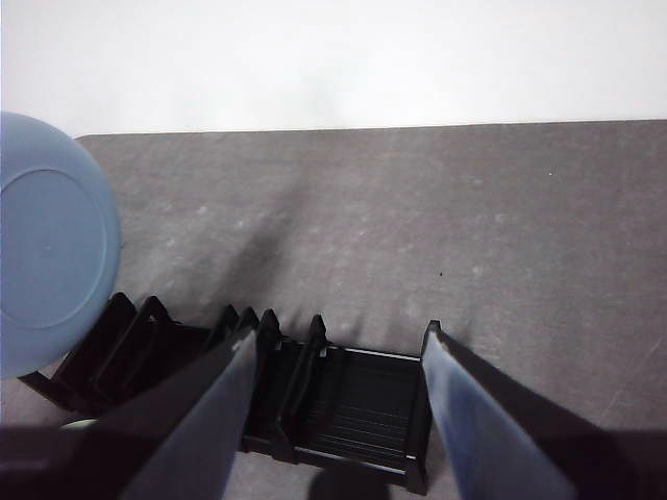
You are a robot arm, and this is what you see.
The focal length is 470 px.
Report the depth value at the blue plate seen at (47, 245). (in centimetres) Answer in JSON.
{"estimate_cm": 35.1}
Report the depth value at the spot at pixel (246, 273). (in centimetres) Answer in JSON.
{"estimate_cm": 59.9}
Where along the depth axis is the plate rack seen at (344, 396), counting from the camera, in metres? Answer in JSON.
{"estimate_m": 0.450}
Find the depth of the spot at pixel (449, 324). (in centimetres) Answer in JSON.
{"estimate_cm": 48.5}
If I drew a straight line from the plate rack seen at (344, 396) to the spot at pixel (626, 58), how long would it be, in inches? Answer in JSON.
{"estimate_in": 21.0}
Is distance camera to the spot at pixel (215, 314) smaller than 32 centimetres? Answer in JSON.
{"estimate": false}
